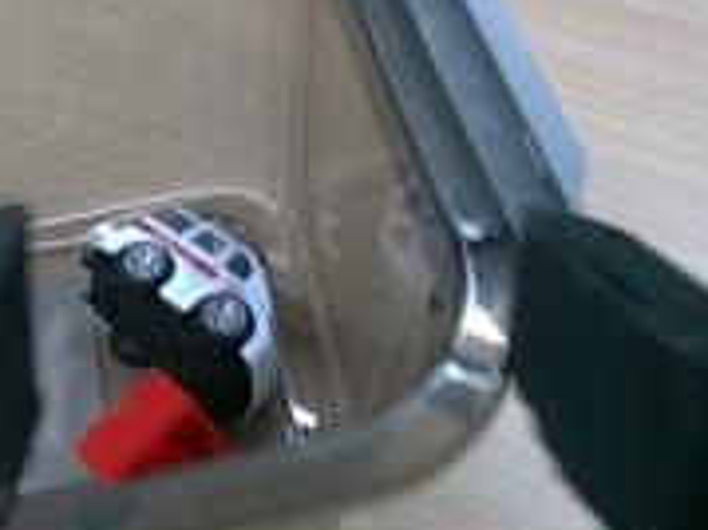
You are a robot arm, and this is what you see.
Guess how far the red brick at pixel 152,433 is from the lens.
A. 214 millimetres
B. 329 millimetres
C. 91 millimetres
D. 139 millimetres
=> A
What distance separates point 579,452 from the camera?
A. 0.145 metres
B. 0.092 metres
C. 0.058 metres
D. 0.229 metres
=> B
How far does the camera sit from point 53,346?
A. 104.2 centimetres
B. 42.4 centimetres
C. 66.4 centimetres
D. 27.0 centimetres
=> D
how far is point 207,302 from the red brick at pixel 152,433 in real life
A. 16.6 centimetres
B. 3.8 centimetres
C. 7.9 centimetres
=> B
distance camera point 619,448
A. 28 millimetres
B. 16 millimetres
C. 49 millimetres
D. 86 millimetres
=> D
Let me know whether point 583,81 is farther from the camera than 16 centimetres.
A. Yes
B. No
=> A
